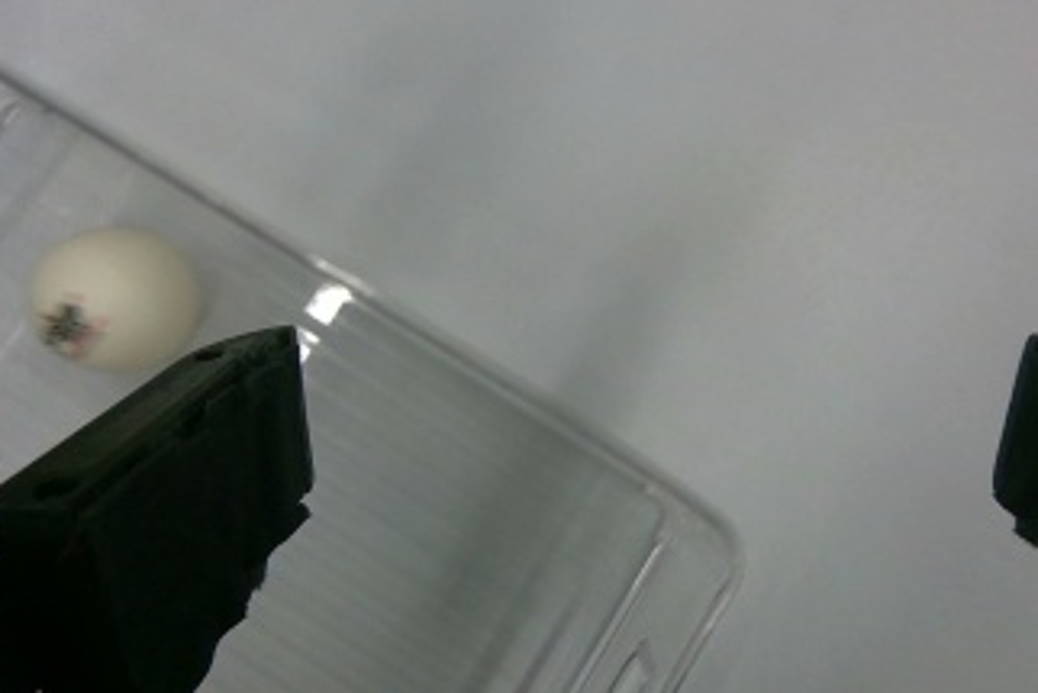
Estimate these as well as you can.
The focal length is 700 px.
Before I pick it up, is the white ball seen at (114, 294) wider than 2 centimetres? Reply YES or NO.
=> YES
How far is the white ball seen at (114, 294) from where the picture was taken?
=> 21.5 centimetres
